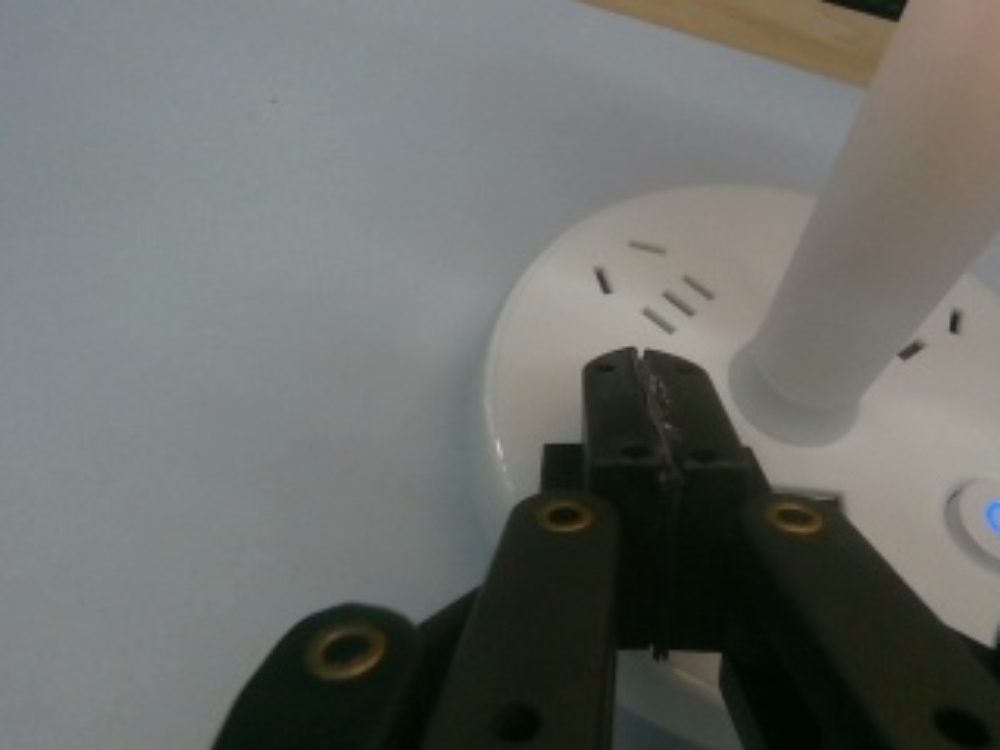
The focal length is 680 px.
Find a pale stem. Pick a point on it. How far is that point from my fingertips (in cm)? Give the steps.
Where the fingertips would meet: pixel (624, 414), depth ≈ 11.2 cm
Pale stem: pixel (923, 189), depth ≈ 7.8 cm
Ahead = object depth − fingertip depth = 7.8 − 11.2 = -3.4 cm
Right of the fingertips ≈ 3.2 cm
Down from the fingertips ≈ -2.8 cm
Total distance = √(ahead² + right² + down²) = √((-3.4)² + 3.2² + (-2.8)²) = 5.4 cm
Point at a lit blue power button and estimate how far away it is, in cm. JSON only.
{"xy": [998, 520], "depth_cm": 11.3}
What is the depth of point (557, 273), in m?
0.139
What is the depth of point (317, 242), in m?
0.177
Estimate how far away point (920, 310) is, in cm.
9.6
